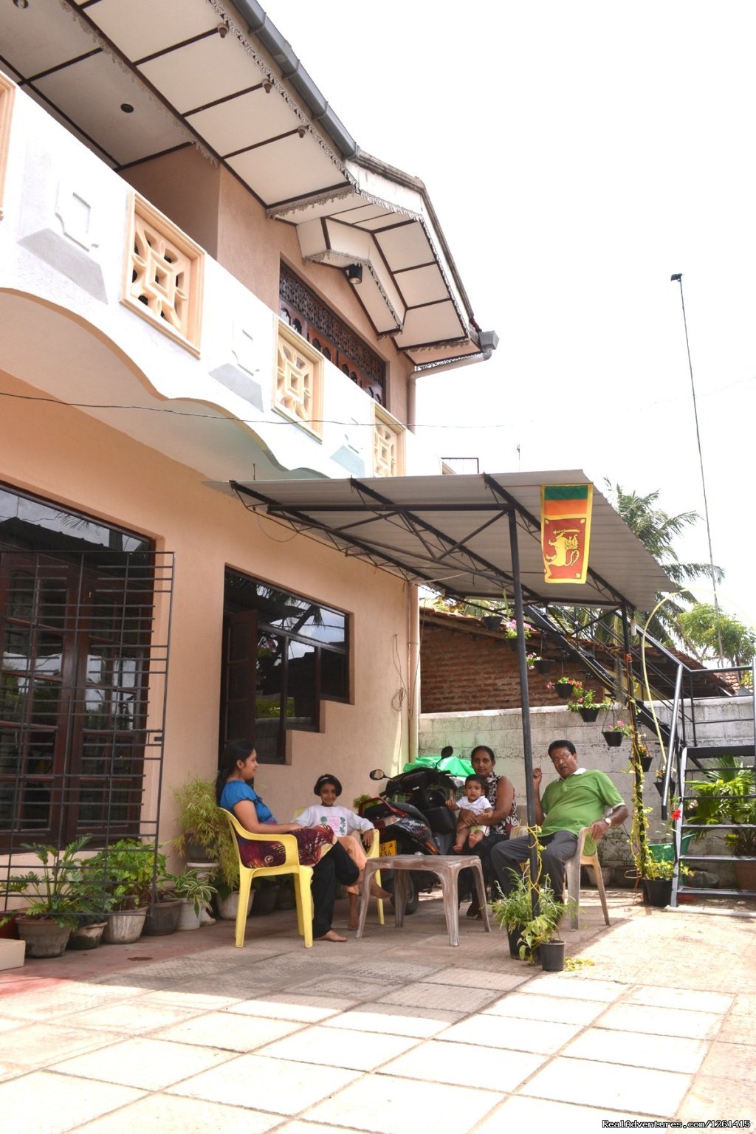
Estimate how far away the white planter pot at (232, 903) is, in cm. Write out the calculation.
Edge pixels: (216, 903), (253, 903)
Physical size ≈ 27.8 cm
Size in the image = 253 − 216 = 37 px
Focal length ≈ 890 px
Distance = focal length × physical size / size in the image = 890 × 27.8 / 37 = 668.7 cm
